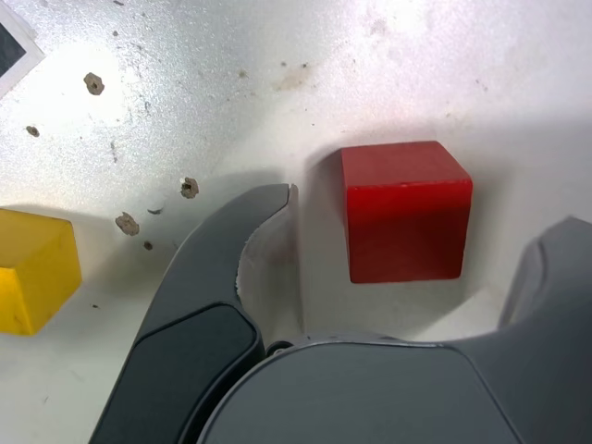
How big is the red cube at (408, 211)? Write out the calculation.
True size ≈ 4.0 cm
Edges: (345, 215), (469, 208)
Size in the image = √((469 − 345)² + (215 − 208)²) = 124 px
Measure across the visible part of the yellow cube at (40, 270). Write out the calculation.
True size ≈ 5.3 cm
Edges: (40, 215), (40, 328)
Size in the image = 328 − 215 = 113 px
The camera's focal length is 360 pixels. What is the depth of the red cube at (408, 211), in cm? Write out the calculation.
Depth = focal length × true size ÷ size in the image = 360 × 4.0 ÷ 124 = 11.6 cm
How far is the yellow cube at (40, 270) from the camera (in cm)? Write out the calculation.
Depth = focal length × true size ÷ size in the image = 360 × 5.3 ÷ 113 = 16.9 cm
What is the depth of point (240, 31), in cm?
13.0
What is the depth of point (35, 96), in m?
0.145
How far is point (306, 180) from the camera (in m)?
0.157
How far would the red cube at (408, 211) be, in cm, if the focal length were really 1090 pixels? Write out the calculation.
Depth = focal length × true size ÷ size in the image = 1090 × 4.0 ÷ 124 = 35.2 cm
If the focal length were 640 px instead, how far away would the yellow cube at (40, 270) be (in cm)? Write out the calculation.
Depth = focal length × true size ÷ size in the image = 640 × 5.3 ÷ 113 = 30.0 cm
